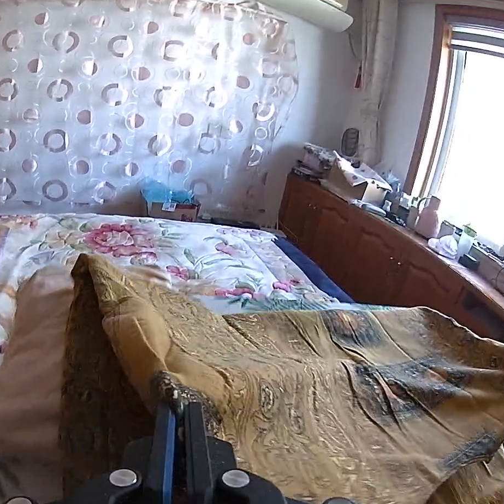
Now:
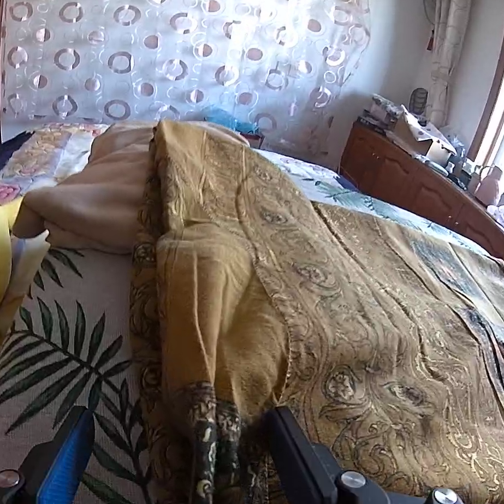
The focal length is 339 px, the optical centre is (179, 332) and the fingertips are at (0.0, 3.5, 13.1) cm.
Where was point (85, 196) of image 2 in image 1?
[9, 420]
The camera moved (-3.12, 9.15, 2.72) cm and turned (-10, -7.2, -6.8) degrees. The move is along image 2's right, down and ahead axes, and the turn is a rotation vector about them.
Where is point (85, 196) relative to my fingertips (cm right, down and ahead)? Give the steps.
Same point in image 1: (9, 420)
Lens distortion: too large to triangulate
Estimated depth: about 18.7 cm
Right of the camera: about -5.7 cm
Down from the camera: about -8.1 cm
From the fingertips = (right, down, depth) - fingertips = (-5.7, -8.1, 18.7) - (0.0, 3.5, 13.1) = (-5.7, -11.6, 5.6) cm
If I closed now, would that point be between the fingertips? no
